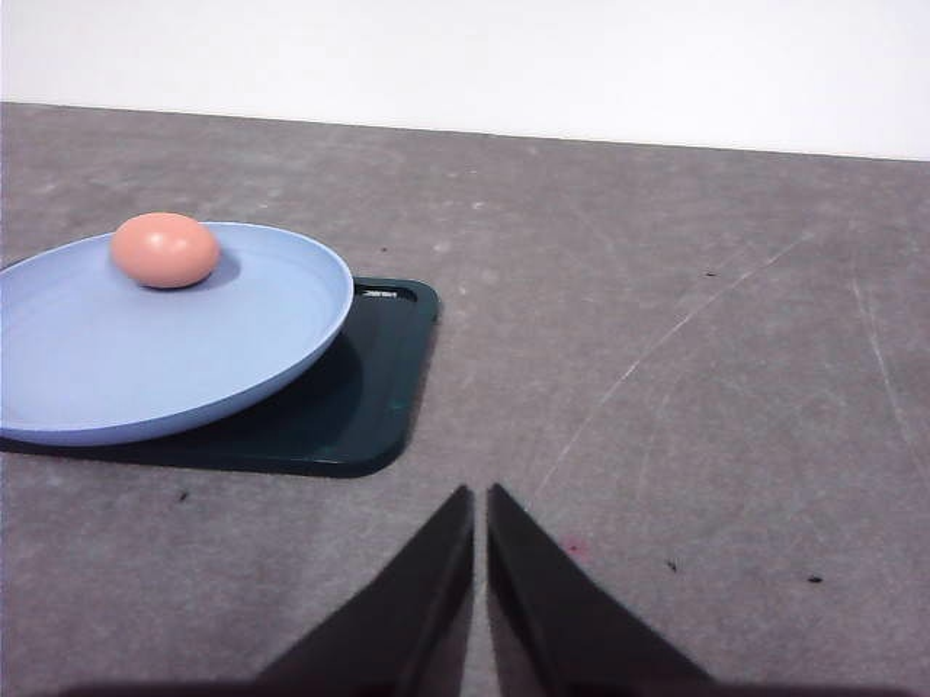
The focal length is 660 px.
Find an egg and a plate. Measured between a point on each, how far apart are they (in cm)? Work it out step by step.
Egg: at (163, 250), depth ≈ 36.6 cm
Plate: at (111, 362), depth ≈ 33.2 cm
Gap in the image plane ≈ 6.2 cm
Depth gap = 36.6 − 33.2 = 3.4 cm
Total distance = √(gap in the image plane² + depth gap²) = √(6.2² + 3.4²) = 7.1 cm
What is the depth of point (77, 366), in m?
0.33
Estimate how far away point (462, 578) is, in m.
0.09
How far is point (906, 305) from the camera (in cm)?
42.8
